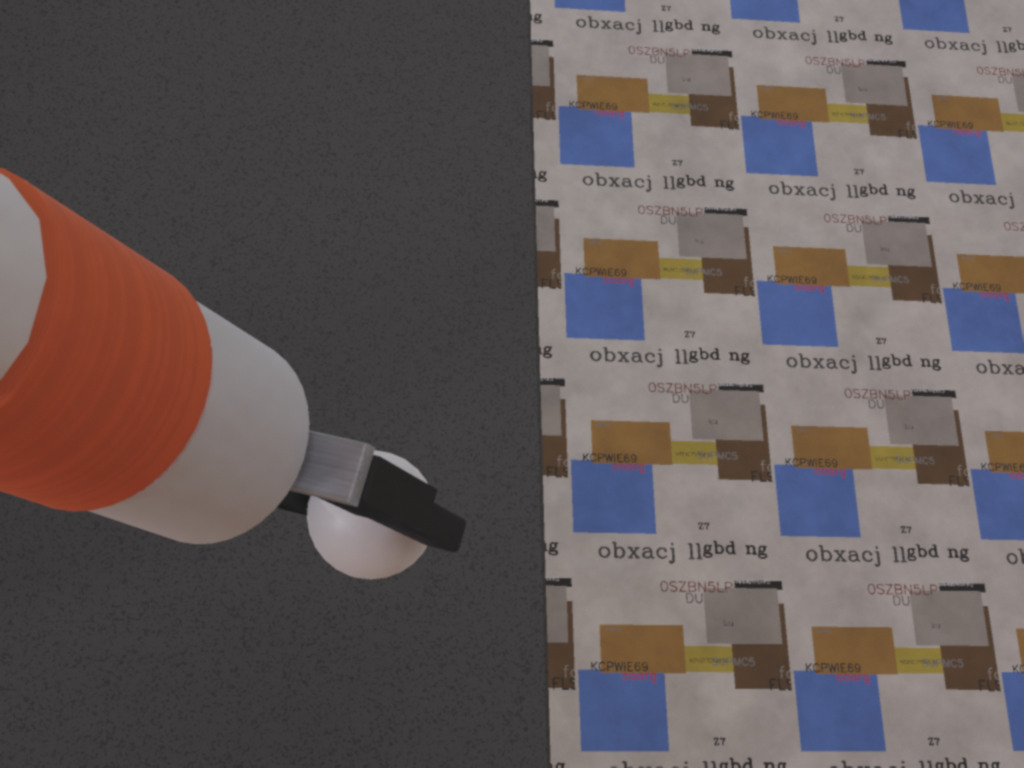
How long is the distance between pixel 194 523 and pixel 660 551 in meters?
1.075

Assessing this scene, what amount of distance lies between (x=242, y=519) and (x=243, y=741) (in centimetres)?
27.4

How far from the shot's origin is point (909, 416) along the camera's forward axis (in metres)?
1.477

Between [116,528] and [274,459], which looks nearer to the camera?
[274,459]

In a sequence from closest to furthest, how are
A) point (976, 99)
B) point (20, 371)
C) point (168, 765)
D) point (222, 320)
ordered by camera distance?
1. point (20, 371)
2. point (222, 320)
3. point (168, 765)
4. point (976, 99)

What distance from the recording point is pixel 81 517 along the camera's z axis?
0.624 meters

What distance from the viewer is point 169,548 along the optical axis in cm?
62.4

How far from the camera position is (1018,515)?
1.447 meters

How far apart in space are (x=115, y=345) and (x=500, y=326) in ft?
1.351

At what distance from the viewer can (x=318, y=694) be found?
0.607 m

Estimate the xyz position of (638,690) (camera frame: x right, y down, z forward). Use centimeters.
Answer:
(12.2, 29.5, 132.9)

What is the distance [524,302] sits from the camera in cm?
69.2

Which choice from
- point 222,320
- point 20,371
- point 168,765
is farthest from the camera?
point 168,765

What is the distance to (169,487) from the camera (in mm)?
321

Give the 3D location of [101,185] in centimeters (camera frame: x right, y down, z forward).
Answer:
(-20.5, -9.9, 69.0)

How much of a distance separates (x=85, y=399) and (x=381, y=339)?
399mm

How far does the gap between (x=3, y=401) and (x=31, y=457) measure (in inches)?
0.85

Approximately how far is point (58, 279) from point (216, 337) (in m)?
0.064

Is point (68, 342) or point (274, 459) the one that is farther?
point (274, 459)

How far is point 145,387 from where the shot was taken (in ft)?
0.959

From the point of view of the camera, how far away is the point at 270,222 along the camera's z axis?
69.3cm

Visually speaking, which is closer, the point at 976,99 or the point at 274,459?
the point at 274,459

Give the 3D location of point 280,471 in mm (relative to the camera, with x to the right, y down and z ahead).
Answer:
(-59, 22, 352)
